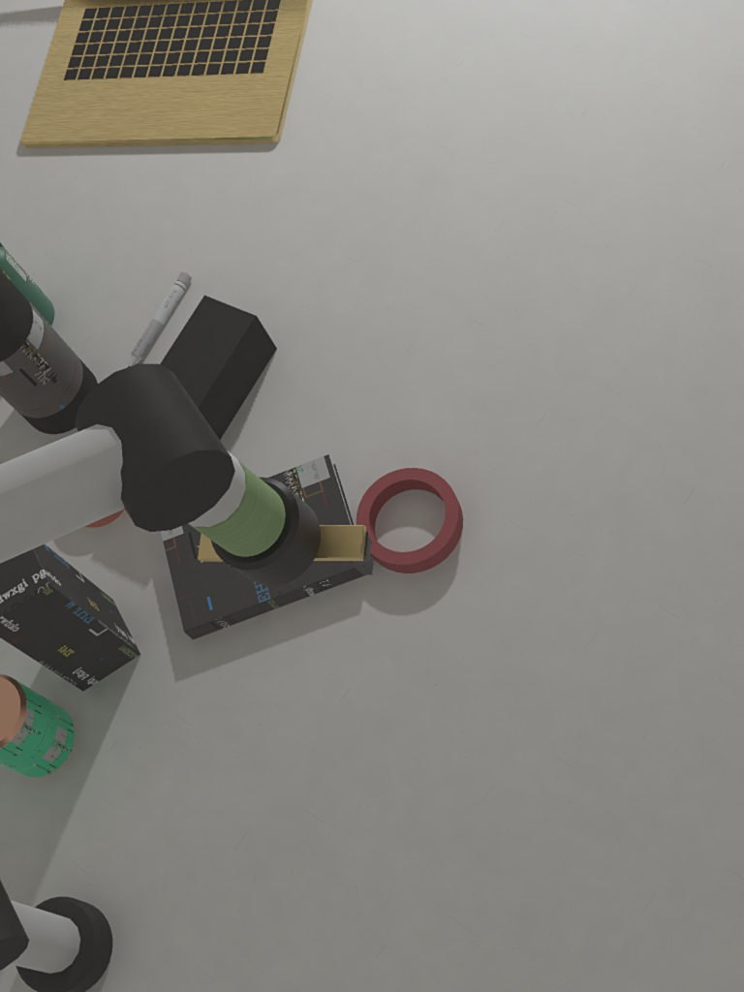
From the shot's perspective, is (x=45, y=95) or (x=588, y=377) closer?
(x=588, y=377)

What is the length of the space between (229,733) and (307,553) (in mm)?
469

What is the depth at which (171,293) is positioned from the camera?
1556 mm

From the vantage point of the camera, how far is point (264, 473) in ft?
4.755

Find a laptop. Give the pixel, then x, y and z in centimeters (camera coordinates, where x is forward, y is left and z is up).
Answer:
[168, 73], at (169.3, 24.5, 50.7)

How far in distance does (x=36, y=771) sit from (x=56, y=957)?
0.193 meters

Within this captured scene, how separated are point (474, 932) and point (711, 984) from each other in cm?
20.0

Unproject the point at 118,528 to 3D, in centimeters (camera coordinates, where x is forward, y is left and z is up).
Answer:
(146.7, 26.3, -3.4)

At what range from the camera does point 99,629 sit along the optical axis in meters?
1.323

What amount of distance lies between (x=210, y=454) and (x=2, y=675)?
629 mm

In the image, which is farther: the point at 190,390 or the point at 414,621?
the point at 190,390

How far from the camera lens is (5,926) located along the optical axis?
3.649ft

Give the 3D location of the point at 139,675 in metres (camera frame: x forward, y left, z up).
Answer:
(1.392, 0.230, -0.177)

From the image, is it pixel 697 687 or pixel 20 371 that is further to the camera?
pixel 20 371

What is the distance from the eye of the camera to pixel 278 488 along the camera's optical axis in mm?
913

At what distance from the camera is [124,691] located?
1.389 m

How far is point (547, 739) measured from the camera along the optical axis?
4.145ft

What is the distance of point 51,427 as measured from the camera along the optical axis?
59.89 inches
